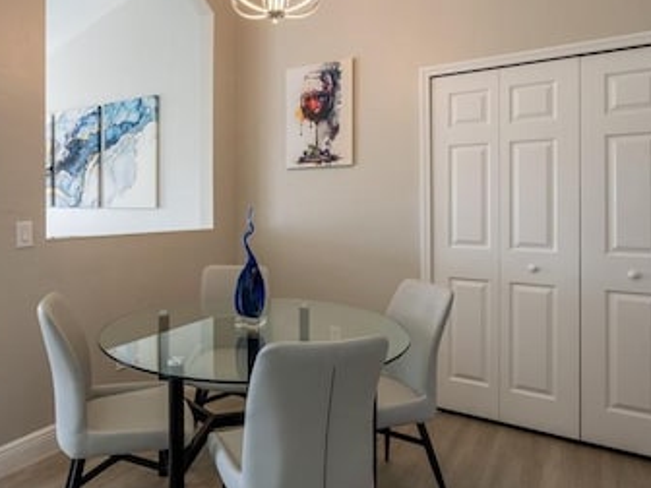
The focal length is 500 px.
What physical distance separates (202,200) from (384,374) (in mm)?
1784

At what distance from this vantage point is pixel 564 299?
287cm

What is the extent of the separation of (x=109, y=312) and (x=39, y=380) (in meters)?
0.48

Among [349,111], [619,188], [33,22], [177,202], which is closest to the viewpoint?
[33,22]

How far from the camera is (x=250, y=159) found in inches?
140

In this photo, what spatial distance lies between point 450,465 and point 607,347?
1.00m

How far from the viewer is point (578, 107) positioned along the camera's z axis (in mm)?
2729

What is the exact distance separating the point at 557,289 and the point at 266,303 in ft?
5.15

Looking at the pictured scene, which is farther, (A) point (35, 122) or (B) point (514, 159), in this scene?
(B) point (514, 159)

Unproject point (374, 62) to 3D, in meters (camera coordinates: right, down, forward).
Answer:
(0.29, -1.14, 3.12)

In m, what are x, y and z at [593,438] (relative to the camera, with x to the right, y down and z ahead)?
(1.31, 0.96, 2.87)

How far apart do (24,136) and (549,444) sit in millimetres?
3038

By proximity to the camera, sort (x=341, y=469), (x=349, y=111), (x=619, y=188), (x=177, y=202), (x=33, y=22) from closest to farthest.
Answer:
(x=341, y=469) → (x=33, y=22) → (x=619, y=188) → (x=349, y=111) → (x=177, y=202)

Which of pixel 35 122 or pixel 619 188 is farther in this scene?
pixel 619 188

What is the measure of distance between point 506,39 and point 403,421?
6.74 feet

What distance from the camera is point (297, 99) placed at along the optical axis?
3.34 metres

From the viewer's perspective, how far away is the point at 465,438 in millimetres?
2905

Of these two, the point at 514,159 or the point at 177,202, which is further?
the point at 177,202

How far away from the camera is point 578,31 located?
8.79 feet

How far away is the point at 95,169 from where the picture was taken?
13.9ft

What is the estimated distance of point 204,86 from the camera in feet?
11.1

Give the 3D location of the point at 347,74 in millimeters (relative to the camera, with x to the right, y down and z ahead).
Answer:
(123, -1092, 3169)

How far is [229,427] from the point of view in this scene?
1965 mm
